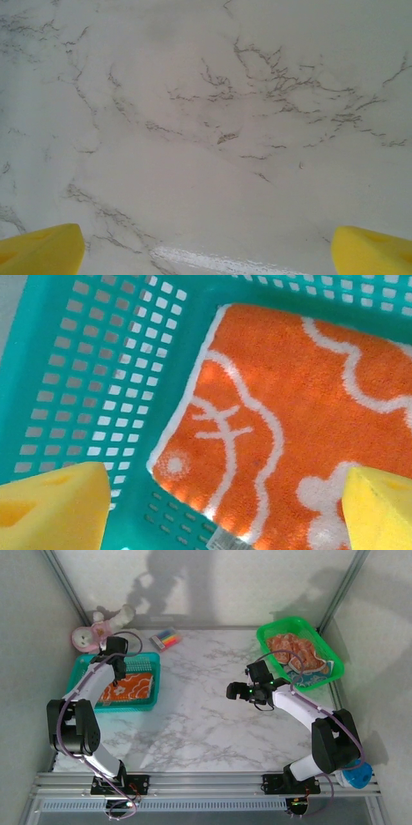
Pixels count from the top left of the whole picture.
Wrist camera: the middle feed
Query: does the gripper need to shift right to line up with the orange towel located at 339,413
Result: Yes.
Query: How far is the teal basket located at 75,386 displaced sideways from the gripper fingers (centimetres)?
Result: Left: 8.9 cm.
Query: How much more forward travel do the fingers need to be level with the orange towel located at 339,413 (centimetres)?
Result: Approximately 8.3 cm.
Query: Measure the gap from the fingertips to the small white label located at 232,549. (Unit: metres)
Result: Approximately 0.134 m.
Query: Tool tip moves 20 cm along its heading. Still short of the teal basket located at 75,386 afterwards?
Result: No.
